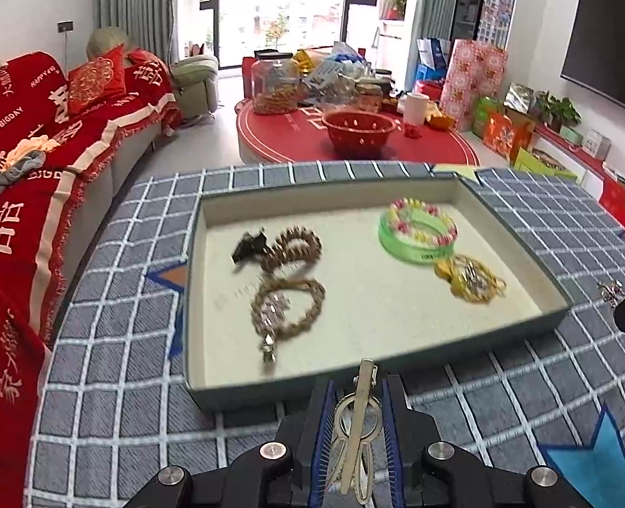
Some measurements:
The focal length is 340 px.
**Compute the depth of the pale gold hair clip located at 356,432 in camera coordinates. (Unit: inches) Digits only.**
4.3

**How far back from the lens is the red round table located at 282,133 in inches? Digits only.**
35.6

**Give me the range from the camera to the black clip located at 249,246. (Unit: inches) Digits only.**
11.2

**Tell me the distance from the viewpoint to the grey-green tray located at 551,323. (Unit: inches) Digits only.**
8.5

